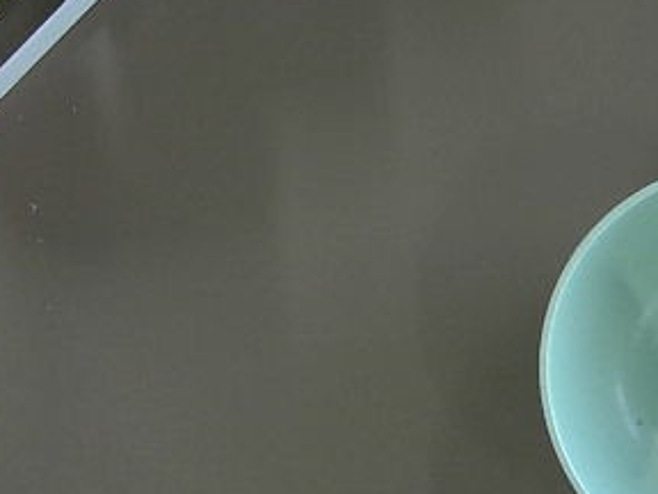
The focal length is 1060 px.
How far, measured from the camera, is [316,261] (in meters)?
0.417

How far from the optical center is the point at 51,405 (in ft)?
1.433

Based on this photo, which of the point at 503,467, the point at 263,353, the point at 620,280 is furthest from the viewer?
the point at 263,353

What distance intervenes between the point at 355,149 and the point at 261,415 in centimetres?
10.8

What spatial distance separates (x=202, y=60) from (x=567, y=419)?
0.675 ft

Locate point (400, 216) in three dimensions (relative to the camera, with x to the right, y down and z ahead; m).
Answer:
(0.028, -0.012, 0.410)

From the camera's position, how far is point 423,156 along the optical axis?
0.410m

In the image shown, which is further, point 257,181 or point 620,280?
point 257,181

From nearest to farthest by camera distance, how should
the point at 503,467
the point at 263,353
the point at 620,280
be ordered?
the point at 620,280, the point at 503,467, the point at 263,353

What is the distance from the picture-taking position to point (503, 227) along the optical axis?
40.0 cm

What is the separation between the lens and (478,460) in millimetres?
394

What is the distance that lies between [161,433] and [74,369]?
0.145 feet

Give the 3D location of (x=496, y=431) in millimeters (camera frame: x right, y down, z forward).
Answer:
(62, 68, 394)

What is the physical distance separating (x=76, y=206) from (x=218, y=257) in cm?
6.4

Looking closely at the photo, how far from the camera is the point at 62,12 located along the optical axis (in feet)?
1.445

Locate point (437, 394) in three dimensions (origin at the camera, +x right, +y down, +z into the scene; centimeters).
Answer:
(4.1, 5.5, 40.0)

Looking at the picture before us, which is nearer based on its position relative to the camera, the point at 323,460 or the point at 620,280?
the point at 620,280

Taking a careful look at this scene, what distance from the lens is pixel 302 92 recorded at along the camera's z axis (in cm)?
42.4

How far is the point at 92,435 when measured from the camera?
1.416 feet

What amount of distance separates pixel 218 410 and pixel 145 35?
0.155 meters

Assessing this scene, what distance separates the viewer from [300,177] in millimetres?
421

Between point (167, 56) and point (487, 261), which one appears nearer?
point (487, 261)

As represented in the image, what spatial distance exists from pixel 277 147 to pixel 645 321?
6.20 inches
